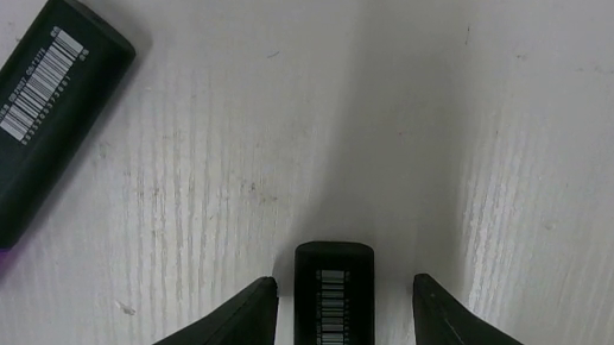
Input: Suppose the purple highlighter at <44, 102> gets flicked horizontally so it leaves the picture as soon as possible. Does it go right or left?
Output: left
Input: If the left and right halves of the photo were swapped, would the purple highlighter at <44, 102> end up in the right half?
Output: yes
